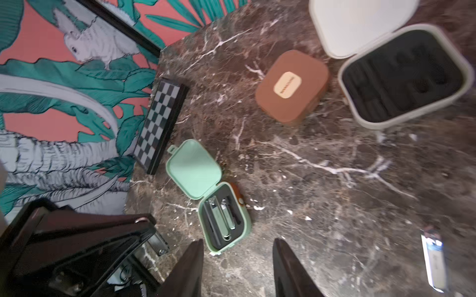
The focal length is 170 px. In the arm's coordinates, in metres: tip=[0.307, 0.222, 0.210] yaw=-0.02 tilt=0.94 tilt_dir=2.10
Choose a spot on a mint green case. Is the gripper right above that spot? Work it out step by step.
Mint green case: at (194, 170)
Spot straight below the gripper: (314, 222)
Offset right in the picture ~ -0.222 m
Offset up in the picture ~ 0.091 m
Picture right, in the arm's axes = (cos(yaw), sin(yaw)) = (cos(-0.02), sin(-0.02)) = (1.000, -0.020)
Picture up, in the arm's axes = (-sin(yaw), cos(yaw)) = (0.020, 1.000)
Move = offset right * picture right + offset up * picture up = -0.222 * (1.000, -0.020) + 0.091 * (0.020, 1.000) = (-0.220, 0.095) m
Target = tip + move = (0.307, 0.222) + (-0.220, 0.095) = (0.087, 0.317) m
Distance to move = sqrt((-0.220)**2 + 0.095**2) = 0.240 m
Lined up (within 0.02 m)? 0.240 >= 0.02, so no
